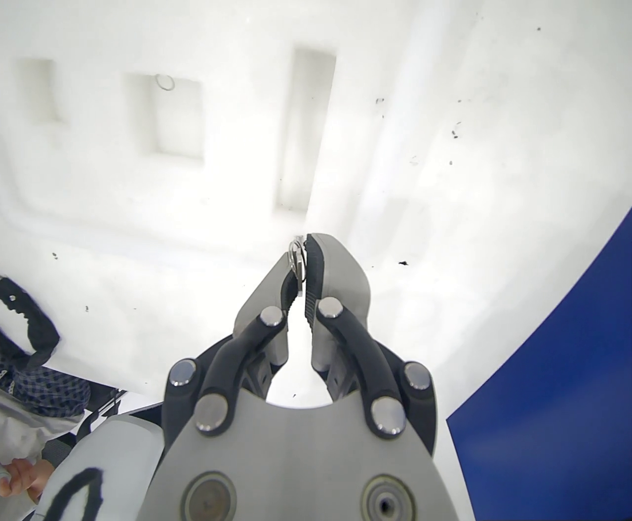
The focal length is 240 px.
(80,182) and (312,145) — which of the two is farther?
(80,182)

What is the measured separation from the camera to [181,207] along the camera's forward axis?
16.7cm

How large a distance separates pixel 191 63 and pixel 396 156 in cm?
12.3

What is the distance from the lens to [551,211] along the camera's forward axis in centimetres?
16.3

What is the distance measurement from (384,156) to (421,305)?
155mm

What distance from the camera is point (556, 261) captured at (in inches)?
7.18

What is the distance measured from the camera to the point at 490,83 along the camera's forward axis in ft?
0.421

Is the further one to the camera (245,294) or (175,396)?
(245,294)

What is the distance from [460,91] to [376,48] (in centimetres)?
6.6

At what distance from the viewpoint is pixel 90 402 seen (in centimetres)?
73.4

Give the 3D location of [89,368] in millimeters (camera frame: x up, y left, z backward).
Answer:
(-197, 371, -380)

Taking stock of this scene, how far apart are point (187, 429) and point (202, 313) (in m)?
0.236

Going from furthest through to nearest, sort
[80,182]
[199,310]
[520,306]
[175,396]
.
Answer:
[199,310] > [520,306] > [80,182] > [175,396]

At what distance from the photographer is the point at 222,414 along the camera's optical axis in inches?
2.13

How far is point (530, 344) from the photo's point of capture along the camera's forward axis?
232 millimetres

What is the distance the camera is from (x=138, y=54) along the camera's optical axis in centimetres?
11.9

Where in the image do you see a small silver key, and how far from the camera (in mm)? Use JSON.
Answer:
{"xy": [296, 260], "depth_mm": 116}

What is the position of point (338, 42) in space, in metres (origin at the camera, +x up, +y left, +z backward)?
(0.101, -0.015, -0.107)
